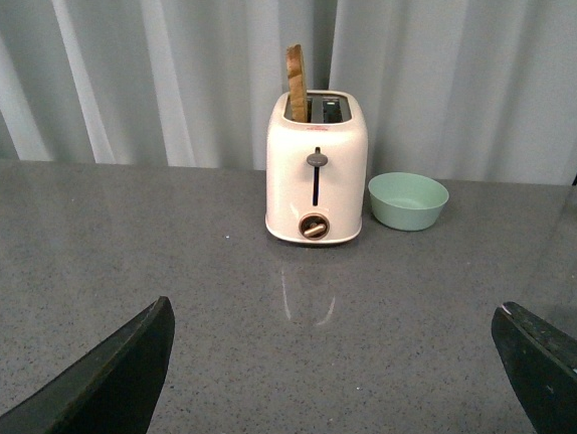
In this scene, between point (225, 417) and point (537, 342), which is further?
point (225, 417)

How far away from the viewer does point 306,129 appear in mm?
477

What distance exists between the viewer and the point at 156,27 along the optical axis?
644 millimetres

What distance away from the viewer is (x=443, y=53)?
629mm

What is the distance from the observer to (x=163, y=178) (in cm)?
74.7

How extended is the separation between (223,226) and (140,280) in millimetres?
153

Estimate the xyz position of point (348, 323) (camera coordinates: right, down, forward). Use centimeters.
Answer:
(6.4, 11.5, 42.8)

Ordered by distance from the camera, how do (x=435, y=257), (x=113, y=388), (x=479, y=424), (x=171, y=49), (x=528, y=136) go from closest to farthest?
(x=113, y=388)
(x=479, y=424)
(x=435, y=257)
(x=171, y=49)
(x=528, y=136)

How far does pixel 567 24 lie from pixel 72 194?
83.7 centimetres

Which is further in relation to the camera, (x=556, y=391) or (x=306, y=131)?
(x=306, y=131)

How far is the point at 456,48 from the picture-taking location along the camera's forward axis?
619mm

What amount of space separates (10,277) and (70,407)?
1.747 feet

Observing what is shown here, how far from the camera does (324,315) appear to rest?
0.438 meters

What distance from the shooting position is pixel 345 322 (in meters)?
0.429

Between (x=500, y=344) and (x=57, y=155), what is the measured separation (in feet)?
2.936

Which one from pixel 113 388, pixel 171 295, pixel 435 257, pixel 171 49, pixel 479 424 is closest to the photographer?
pixel 113 388

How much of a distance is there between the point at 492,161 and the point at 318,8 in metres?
0.414

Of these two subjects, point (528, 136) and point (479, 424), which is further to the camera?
point (528, 136)

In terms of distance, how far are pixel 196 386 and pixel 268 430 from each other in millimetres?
80

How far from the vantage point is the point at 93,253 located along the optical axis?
0.540 metres

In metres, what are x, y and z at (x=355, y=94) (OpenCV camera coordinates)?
(0.114, -0.208, 0.685)

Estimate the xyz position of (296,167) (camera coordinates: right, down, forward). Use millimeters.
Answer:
(9, -59, 484)

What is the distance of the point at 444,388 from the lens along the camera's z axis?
1.175 ft
